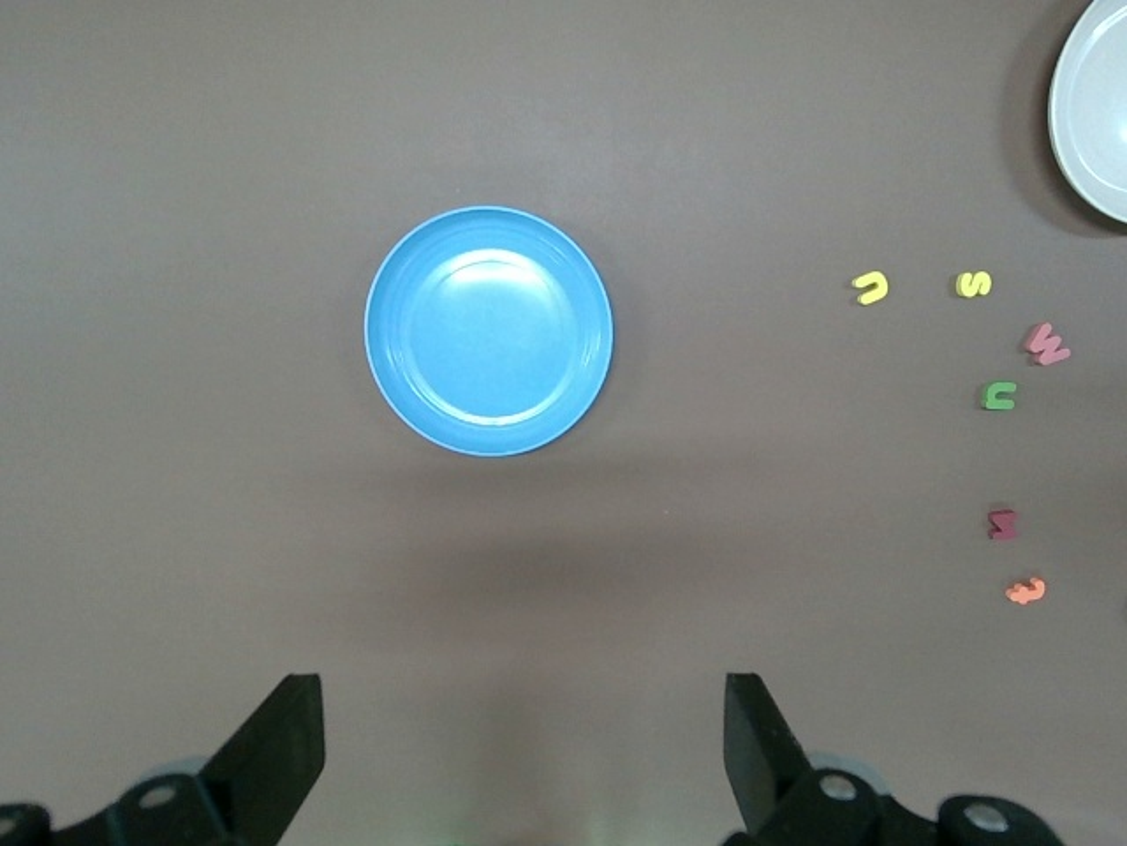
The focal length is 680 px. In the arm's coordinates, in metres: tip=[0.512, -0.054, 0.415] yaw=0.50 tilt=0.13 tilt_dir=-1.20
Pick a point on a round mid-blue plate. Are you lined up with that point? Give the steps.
Round mid-blue plate: at (486, 318)
Where the gripper would land: (564, 397)
Offset right in the image ~ -0.063 m
Offset up in the image ~ 0.065 m
Image right, in the arm's axes = (cos(yaw), sin(yaw)) = (cos(0.50), sin(0.50)) = (0.878, 0.479)
Image up, in the arm's axes = (-sin(yaw), cos(yaw)) = (-0.479, 0.878)
Move = offset right * image right + offset up * image up = -0.063 * (0.878, 0.479) + 0.065 * (-0.479, 0.878) = (-0.086, 0.027) m
Goal = tip + move = (0.512, -0.054) + (-0.086, 0.027) = (0.426, -0.027) m
Length of the move = sqrt((-0.086)**2 + 0.027**2) = 0.090 m
Lined up (within 0.02 m)? 0.090 >= 0.02, so no
